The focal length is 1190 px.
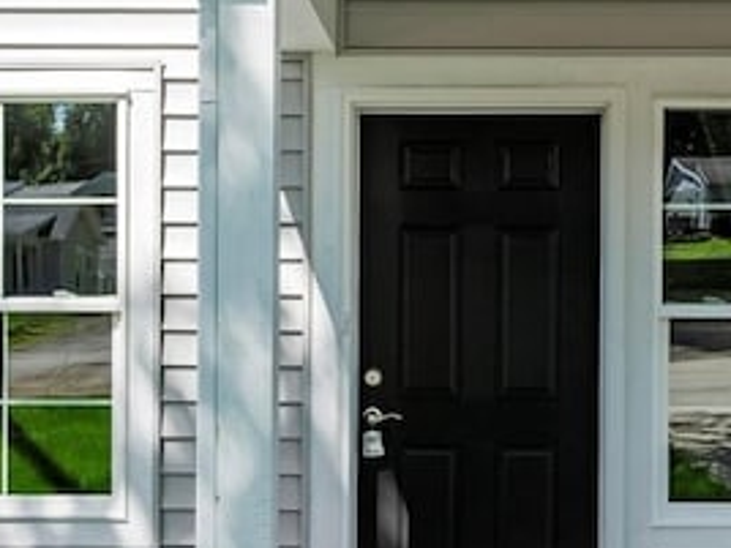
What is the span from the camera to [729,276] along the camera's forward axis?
4194 mm

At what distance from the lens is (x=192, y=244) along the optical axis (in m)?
4.28

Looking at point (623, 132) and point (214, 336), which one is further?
point (623, 132)

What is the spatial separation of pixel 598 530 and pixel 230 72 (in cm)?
220

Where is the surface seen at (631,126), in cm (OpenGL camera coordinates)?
(94, 52, -416)

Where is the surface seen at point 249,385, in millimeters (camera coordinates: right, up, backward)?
(-287, -281, -3014)

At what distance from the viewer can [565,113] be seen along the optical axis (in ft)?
14.0

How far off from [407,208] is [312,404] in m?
0.79

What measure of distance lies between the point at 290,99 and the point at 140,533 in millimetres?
1610

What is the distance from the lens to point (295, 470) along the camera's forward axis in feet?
13.9

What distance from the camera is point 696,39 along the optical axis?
4.14 meters

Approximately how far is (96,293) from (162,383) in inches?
15.6

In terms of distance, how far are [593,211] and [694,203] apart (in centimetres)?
36

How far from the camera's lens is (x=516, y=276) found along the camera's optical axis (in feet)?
14.2

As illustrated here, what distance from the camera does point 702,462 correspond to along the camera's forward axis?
4199 mm

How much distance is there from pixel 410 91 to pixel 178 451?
59.6 inches

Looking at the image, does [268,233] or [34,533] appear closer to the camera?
[268,233]

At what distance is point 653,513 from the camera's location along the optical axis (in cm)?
413

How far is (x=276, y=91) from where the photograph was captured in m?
3.06

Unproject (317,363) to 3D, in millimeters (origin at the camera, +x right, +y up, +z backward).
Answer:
(-164, -319, -4230)

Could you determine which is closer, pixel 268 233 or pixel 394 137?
pixel 268 233
